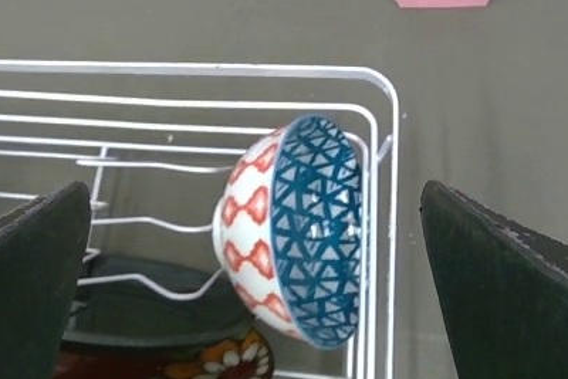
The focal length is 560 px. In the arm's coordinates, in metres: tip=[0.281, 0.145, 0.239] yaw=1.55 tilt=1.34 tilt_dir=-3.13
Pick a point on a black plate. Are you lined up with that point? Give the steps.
Black plate: pixel (124, 324)
Going straight down, the gripper lands at: (297, 288)
Error right in the image ≈ -0.075 m
Error up in the image ≈ -0.021 m
Image right, in the arm's axes = (cos(yaw), sin(yaw)) = (cos(1.55), sin(1.55)) = (0.021, 1.000)
Image up, in the arm's axes = (-sin(yaw), cos(yaw)) = (-1.000, 0.021)
Move = error right × image right + error up × image up = -0.075 × (0.021, 1.000) + (-0.021) × (-1.000, 0.021) = (0.019, -0.075) m
Goal = tip + move = (0.281, 0.145) + (0.019, -0.075) = (0.300, 0.070) m
Distance to move = √(0.019² + (-0.075)²) = 0.077 m
Lined up (within 0.02 m)? 0.077 ≥ 0.02, so no
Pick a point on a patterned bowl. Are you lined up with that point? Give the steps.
Patterned bowl: pixel (311, 260)
Going straight down, the gripper lands at: (297, 288)
Error right in the image ≈ 0.007 m
Error up in the image ≈ 0.016 m
Image right, in the arm's axes = (cos(yaw), sin(yaw)) = (cos(1.55), sin(1.55)) = (0.021, 1.000)
Image up, in the arm's axes = (-sin(yaw), cos(yaw)) = (-1.000, 0.021)
Move = error right × image right + error up × image up = 0.007 × (0.021, 1.000) + 0.016 × (-1.000, 0.021) = (-0.016, 0.007) m
Goal = tip + move = (0.281, 0.145) + (-0.016, 0.007) = (0.265, 0.152) m
Distance to move = √((-0.016)² + 0.007²) = 0.017 m
Lined up (within 0.02 m)? 0.017 < 0.02, so yes
